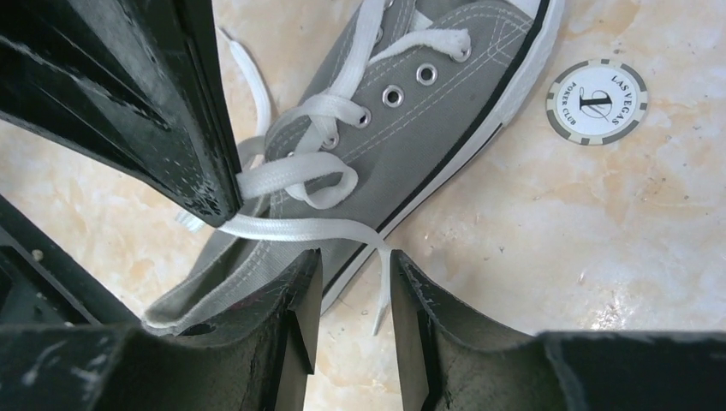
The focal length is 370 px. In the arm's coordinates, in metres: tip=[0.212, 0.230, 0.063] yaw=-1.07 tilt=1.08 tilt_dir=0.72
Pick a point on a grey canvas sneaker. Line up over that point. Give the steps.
Grey canvas sneaker: pixel (431, 66)
Going straight down, the gripper lands at: (379, 260)
Error right in the picture ≈ 0.033 m
Error up in the picture ≈ 0.079 m
Picture right, in the arm's axes = (cos(yaw), sin(yaw)) = (cos(-1.07), sin(-1.07)) = (0.480, -0.877)
Picture up, in the arm's axes = (-sin(yaw), cos(yaw)) = (0.877, 0.480)
Move = error right * picture right + error up * picture up = 0.033 * (0.480, -0.877) + 0.079 * (0.877, 0.480) = (0.085, 0.009) m
Target = tip + move = (0.212, 0.230) + (0.085, 0.009) = (0.297, 0.239) m
Distance to move = sqrt(0.085^2 + 0.009^2) = 0.085 m
Already lined up (within 0.02 m)? 0.085 >= 0.02, so no
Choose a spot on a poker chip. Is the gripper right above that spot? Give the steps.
Poker chip: pixel (598, 92)
Going straight down, the gripper lands at: (379, 260)
Error right in the picture ≈ 0.101 m
Error up in the picture ≈ 0.076 m
Picture right, in the arm's axes = (cos(yaw), sin(yaw)) = (cos(-1.07), sin(-1.07)) = (0.480, -0.877)
Picture up, in the arm's axes = (-sin(yaw), cos(yaw)) = (0.877, 0.480)
Move = error right * picture right + error up * picture up = 0.101 * (0.480, -0.877) + 0.076 * (0.877, 0.480) = (0.115, -0.052) m
Target = tip + move = (0.212, 0.230) + (0.115, -0.052) = (0.327, 0.178) m
Distance to move = sqrt(0.115^2 + (-0.052)^2) = 0.126 m
Lined up (within 0.02 m)? 0.126 >= 0.02, so no
